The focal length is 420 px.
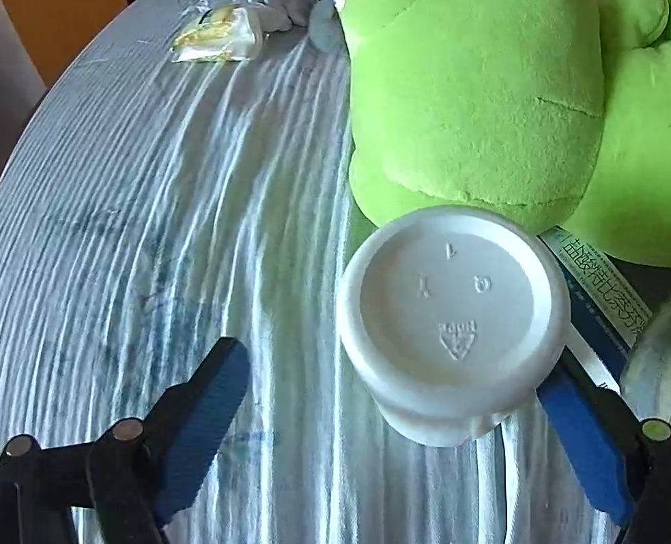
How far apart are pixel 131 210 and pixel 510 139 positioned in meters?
0.221

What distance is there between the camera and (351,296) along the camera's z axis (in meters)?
0.092

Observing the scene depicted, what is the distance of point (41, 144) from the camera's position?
29.3 cm

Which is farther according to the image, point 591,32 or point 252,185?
point 252,185

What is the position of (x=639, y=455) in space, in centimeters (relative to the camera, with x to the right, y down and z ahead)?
(5.8, 3.9, 6.1)

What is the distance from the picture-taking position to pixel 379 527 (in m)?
0.147

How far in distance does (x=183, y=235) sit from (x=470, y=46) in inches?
7.07

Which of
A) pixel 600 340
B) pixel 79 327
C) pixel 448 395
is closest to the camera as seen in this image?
pixel 448 395

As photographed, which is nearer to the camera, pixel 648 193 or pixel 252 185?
pixel 648 193

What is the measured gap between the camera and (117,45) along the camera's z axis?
354 millimetres

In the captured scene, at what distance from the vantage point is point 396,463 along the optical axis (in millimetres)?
159

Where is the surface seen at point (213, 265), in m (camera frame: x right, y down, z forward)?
(-0.064, -0.003, 0.213)

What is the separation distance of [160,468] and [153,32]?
42.6 cm

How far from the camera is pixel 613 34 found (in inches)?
4.06

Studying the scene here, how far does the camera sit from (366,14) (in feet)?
0.375

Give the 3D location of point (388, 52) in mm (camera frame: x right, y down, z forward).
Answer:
(15, -66, 115)

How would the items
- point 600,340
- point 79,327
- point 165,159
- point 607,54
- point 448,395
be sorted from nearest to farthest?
point 448,395 → point 607,54 → point 600,340 → point 79,327 → point 165,159

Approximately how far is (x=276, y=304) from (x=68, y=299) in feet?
0.440

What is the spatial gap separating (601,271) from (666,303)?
49 millimetres

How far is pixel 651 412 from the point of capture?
102 millimetres

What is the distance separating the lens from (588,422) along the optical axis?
0.075 m

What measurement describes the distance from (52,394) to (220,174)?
0.541 feet
